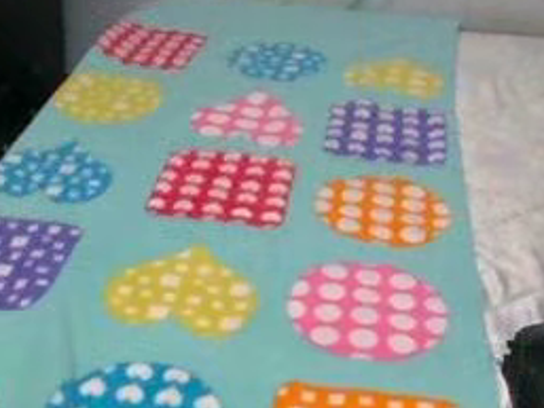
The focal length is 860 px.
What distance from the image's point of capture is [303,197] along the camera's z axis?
2.752ft

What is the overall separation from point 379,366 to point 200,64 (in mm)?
570

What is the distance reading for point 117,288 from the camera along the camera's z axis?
27.40 inches

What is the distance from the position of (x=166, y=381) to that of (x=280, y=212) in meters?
0.253

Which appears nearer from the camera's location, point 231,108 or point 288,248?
point 288,248

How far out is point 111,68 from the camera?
3.472ft

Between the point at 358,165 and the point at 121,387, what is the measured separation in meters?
0.403

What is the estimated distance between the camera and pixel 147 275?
71.4 cm

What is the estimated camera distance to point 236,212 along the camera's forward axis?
2.649 ft

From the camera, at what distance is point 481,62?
1.190 meters

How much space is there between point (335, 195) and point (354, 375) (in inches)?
10.14

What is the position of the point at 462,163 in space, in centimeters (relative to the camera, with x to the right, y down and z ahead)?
(19.4, -3.9, 93.3)

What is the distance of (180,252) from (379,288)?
172 mm

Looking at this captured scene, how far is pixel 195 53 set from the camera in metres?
1.120

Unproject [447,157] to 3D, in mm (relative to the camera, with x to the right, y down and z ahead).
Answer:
(180, -46, 937)

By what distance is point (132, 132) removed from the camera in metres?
0.929

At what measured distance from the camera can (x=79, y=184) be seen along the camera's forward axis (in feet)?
2.726

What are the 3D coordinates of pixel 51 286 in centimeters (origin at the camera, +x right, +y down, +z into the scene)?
(-18.2, 6.8, 69.1)

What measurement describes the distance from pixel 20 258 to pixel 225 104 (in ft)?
1.191
